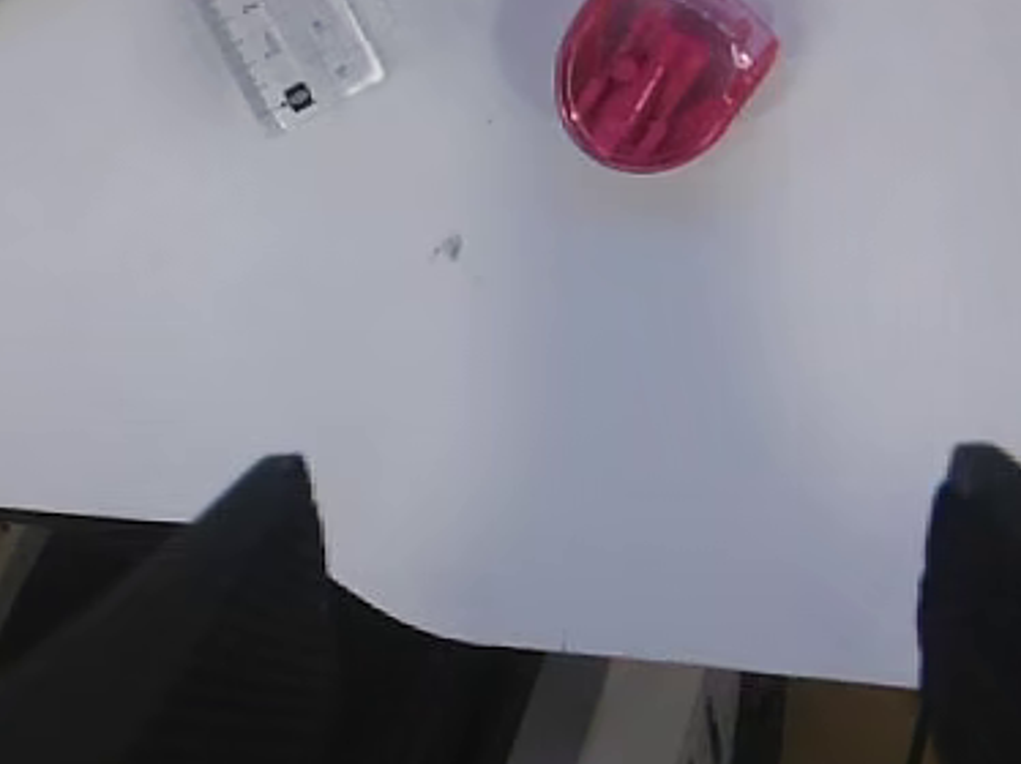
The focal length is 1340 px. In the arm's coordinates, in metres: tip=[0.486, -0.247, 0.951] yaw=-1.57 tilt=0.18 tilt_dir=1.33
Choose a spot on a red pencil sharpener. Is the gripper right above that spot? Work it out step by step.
Red pencil sharpener: at (662, 61)
Going straight down, the gripper lands at: (733, 61)
Gap right in the picture ≈ -0.013 m
Gap up in the picture ≈ -0.001 m
Picture right, in the arm's axes = (cos(yaw), sin(yaw)) = (cos(-1.57), sin(-1.57)) = (0.001, -1.000)
Picture up, in the arm's axes = (-sin(yaw), cos(yaw)) = (1.000, 0.001)
Move = gap right * picture right + gap up * picture up = -0.013 * (0.001, -1.000) + (-0.001) * (1.000, 0.001) = (-0.001, 0.013) m
Target = tip + move = (0.486, -0.247) + (-0.001, 0.013) = (0.485, -0.234) m
Length of the move = sqrt((-0.001)^2 + 0.013^2) = 0.013 m
Lined up (within 0.02 m)? 0.013 < 0.02, so yes
